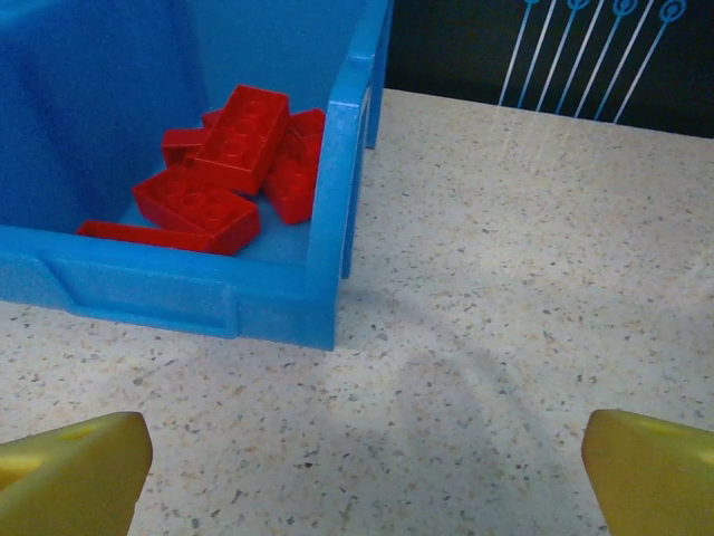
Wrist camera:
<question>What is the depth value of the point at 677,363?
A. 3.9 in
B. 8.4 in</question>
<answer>B</answer>
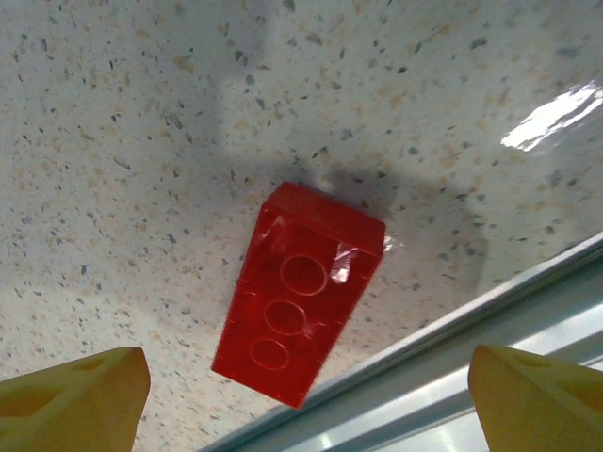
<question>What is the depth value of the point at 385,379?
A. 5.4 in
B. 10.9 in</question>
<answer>A</answer>
